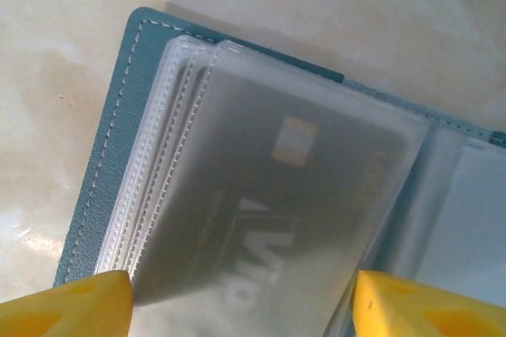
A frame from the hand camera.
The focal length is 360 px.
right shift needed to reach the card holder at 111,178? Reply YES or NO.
NO
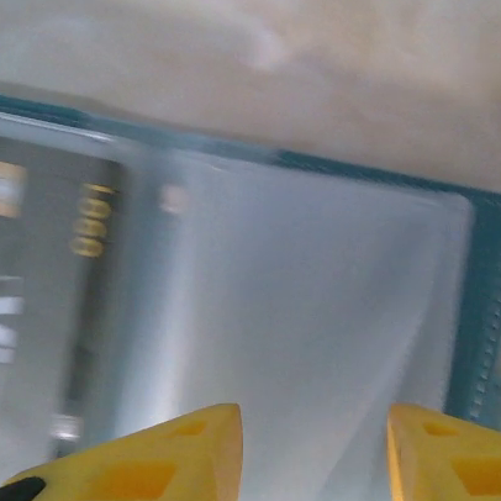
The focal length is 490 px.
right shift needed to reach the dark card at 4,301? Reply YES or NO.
NO
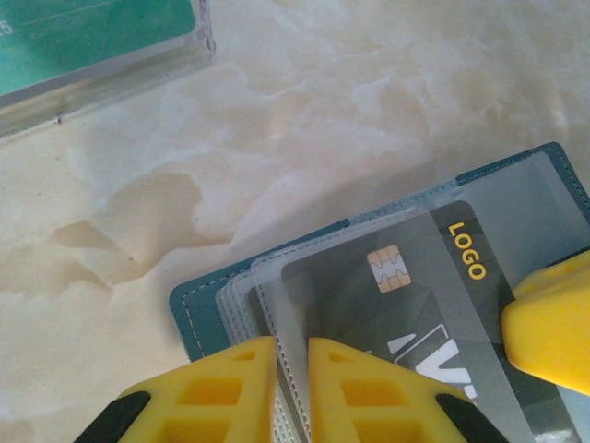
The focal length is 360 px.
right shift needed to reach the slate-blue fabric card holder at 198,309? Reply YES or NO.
NO
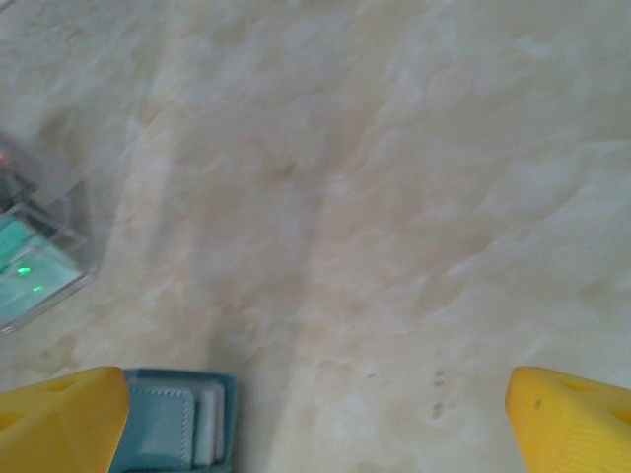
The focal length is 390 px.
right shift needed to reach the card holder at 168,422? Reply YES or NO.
NO
